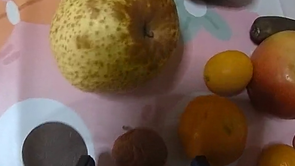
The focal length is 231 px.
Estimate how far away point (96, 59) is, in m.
0.094
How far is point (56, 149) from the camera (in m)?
0.131
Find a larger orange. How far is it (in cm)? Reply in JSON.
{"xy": [211, 130], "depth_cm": 12.4}
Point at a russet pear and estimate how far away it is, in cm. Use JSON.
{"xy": [114, 29], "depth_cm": 9.0}
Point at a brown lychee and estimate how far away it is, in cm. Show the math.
Position in the image: (138, 152)
Edges: (115, 161), (164, 142)
Size in the image = √((164 - 115)² + (161 - 142)²) = 53 px
Physical size ≈ 3.1 cm
Depth = focal length × physical size / size in the image = 231 × 3.1 / 53 = 13.5 cm
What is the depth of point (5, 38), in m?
0.129
